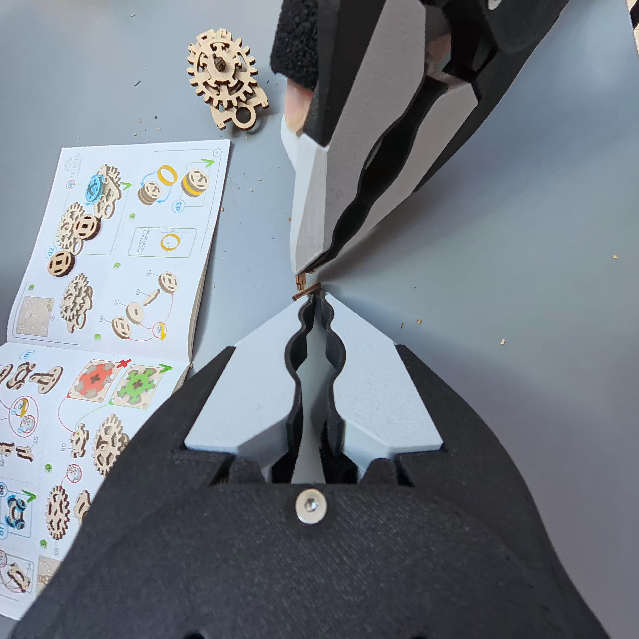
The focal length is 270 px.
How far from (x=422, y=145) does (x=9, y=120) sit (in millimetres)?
341

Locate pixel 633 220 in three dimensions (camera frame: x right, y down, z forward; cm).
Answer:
(15.9, -5.0, 13.5)

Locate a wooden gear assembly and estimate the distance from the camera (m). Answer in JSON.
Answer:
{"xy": [224, 76], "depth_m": 0.169}

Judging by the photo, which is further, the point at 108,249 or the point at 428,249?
the point at 108,249

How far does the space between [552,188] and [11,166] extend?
1.267ft

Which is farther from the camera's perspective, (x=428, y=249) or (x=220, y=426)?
(x=428, y=249)

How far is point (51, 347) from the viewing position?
179 mm

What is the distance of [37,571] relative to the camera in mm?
149

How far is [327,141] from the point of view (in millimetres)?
88

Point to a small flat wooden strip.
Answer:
[307, 291]

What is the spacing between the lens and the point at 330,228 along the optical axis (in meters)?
0.117

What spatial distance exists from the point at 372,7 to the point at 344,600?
125 mm

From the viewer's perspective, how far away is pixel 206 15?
8.30 inches

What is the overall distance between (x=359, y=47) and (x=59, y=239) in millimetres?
234

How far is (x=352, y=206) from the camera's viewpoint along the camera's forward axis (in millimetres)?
127

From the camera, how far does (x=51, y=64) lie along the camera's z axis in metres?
0.231

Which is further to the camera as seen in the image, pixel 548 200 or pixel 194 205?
pixel 194 205

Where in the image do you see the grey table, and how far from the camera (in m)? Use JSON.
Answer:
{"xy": [501, 242], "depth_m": 0.145}

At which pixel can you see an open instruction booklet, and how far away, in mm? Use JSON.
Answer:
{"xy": [121, 242], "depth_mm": 185}

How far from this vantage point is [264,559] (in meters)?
0.044

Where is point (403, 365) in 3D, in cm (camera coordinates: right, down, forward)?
(2.7, 1.5, 8.7)
